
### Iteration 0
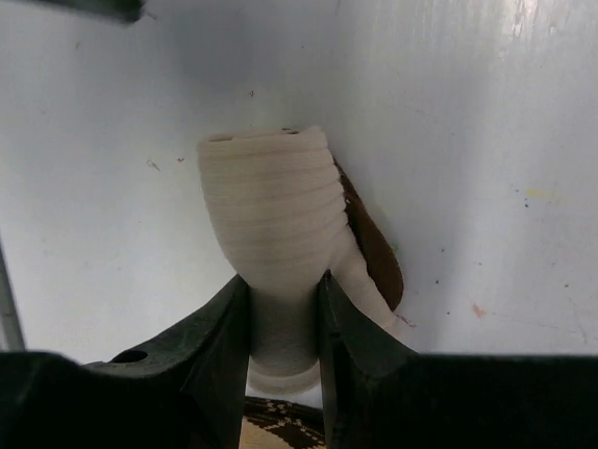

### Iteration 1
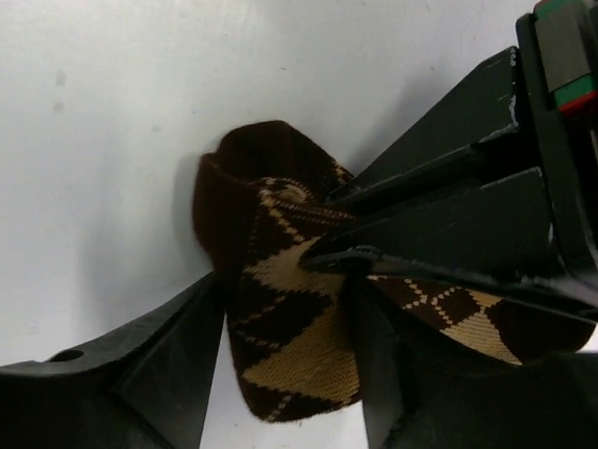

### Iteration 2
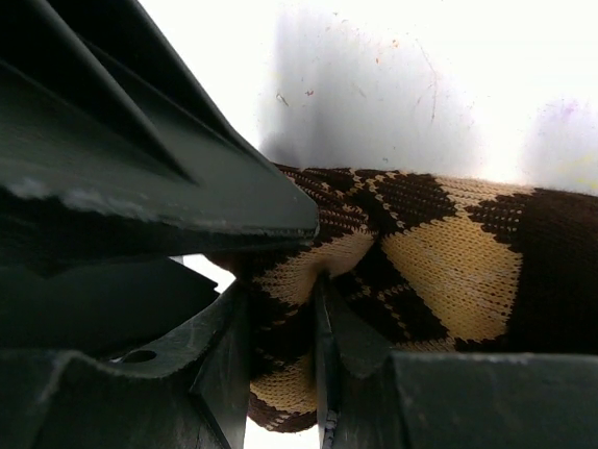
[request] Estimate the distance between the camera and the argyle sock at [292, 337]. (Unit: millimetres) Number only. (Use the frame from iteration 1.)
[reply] 130

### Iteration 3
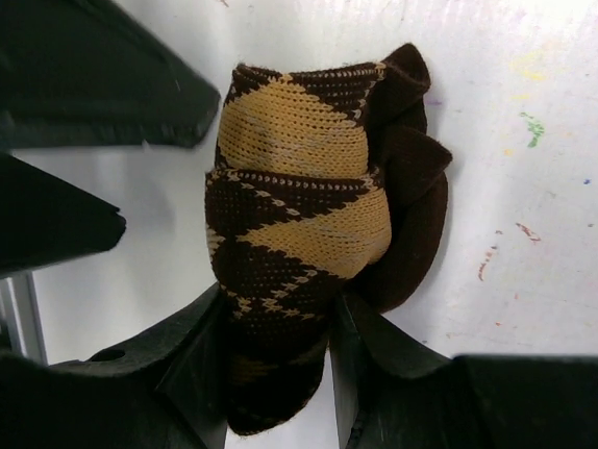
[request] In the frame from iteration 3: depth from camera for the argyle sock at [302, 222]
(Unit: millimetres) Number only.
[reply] 104
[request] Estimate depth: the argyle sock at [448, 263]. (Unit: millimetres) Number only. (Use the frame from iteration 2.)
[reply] 105
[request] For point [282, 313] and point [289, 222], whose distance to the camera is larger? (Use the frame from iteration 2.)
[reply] point [282, 313]
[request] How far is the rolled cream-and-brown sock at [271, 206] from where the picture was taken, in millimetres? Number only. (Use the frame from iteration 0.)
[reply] 118
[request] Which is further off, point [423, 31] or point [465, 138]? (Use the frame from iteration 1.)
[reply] point [423, 31]
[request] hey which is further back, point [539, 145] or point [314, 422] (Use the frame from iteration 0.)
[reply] point [314, 422]
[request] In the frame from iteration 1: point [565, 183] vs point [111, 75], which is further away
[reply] point [111, 75]
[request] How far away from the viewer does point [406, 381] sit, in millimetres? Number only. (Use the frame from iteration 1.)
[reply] 65
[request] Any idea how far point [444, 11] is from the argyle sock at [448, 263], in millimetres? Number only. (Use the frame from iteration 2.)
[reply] 61
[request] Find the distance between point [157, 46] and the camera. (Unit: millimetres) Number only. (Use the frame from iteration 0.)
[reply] 161
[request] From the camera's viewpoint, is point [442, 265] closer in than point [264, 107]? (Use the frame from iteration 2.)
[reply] Yes.
